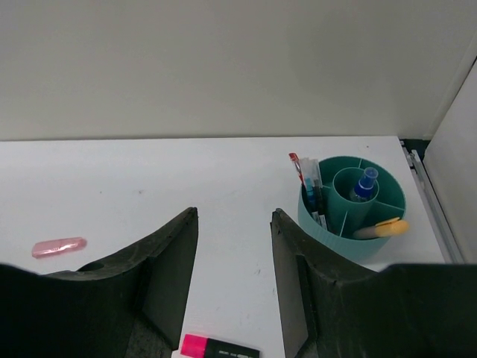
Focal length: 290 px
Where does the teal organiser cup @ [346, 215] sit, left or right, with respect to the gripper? Right.
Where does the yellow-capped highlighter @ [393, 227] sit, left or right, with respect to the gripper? Right.
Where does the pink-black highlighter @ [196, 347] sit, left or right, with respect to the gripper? Left.
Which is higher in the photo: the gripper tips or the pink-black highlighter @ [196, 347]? The gripper tips.
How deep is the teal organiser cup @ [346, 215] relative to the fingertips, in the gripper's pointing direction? About 5.7 inches.
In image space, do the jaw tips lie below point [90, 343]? No.
